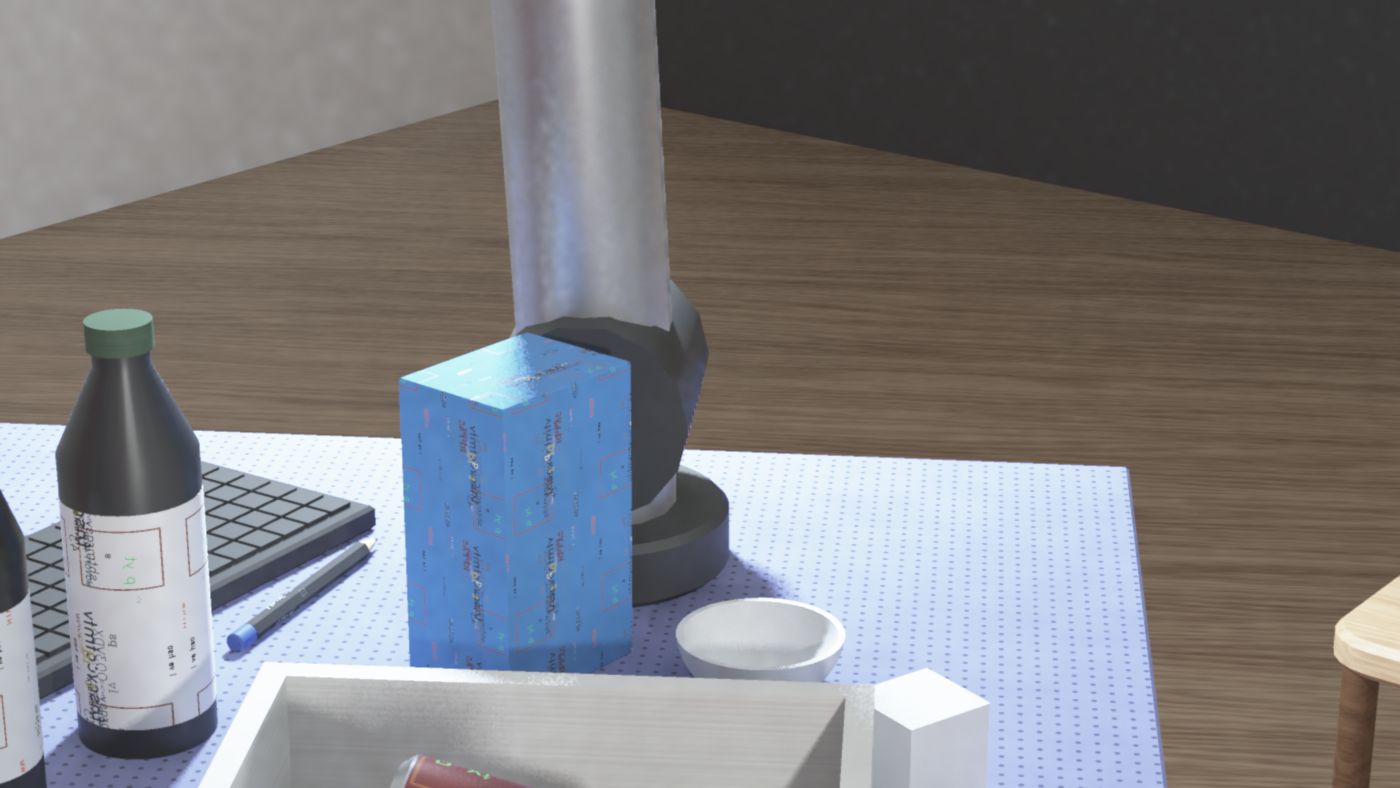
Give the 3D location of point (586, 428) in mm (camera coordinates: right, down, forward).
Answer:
(-53, 16, 1280)

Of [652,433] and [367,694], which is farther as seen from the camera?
[652,433]

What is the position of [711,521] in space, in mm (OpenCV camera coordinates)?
(6, 66, 1416)

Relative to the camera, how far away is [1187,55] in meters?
4.676

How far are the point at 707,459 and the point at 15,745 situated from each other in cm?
55.0

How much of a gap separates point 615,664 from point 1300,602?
2.027 metres

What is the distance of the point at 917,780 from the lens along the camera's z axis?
46.44 inches

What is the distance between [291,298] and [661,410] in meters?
2.996

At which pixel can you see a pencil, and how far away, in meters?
(298, 596), 1.390 meters

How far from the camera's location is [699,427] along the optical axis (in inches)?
147.85

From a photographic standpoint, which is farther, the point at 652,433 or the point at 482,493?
the point at 652,433

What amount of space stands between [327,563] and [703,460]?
0.261 meters

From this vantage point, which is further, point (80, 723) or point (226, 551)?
point (226, 551)

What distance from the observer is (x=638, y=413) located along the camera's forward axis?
1.363 meters

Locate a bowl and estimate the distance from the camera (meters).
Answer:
(760, 641), 1.333 meters

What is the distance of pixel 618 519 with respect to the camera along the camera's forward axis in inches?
51.74

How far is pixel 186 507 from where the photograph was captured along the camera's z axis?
1.215 m

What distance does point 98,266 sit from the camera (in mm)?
4443

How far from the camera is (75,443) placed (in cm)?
120.0
